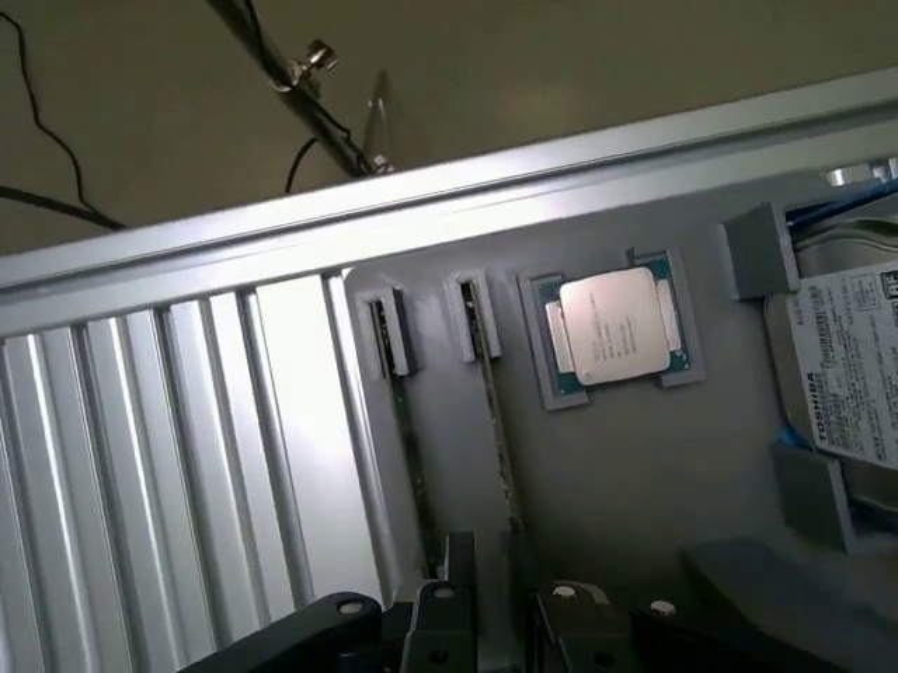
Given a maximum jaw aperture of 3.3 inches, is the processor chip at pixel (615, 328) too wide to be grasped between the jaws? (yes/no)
No.
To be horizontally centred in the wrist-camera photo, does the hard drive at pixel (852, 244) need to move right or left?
Left.
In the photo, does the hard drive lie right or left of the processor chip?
Right.
